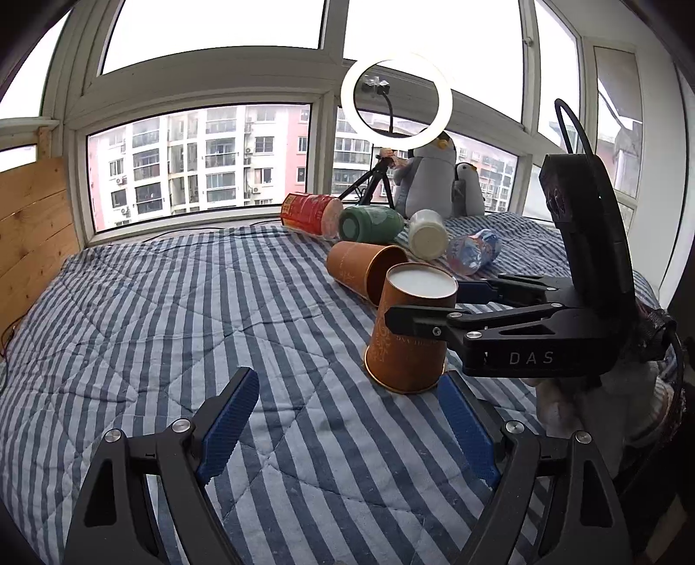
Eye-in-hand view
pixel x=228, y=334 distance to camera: 24.5 cm
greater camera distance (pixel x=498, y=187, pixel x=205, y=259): pixel x=498, y=187
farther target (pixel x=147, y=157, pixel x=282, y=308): pixel x=147, y=157
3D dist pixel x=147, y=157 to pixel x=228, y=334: 60.8 cm
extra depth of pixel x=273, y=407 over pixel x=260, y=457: 3.6 cm
